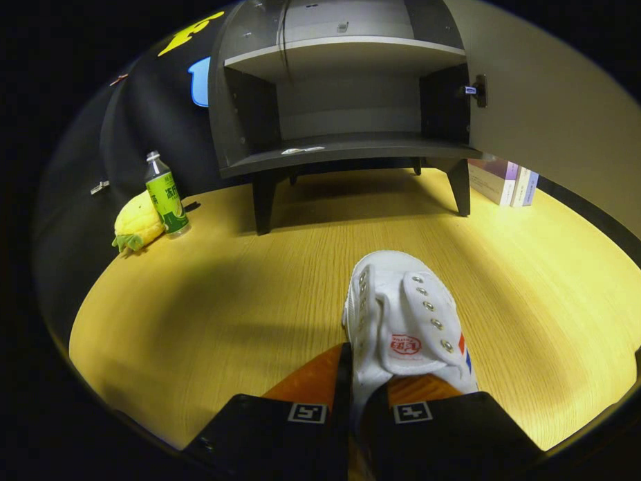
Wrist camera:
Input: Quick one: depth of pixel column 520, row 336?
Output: Around 99 millimeters
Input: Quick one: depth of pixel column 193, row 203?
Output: Around 403 millimeters
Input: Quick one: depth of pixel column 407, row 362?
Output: Around 87 millimeters
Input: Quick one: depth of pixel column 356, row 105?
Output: Around 307 millimeters
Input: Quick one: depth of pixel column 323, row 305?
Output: Around 164 millimeters
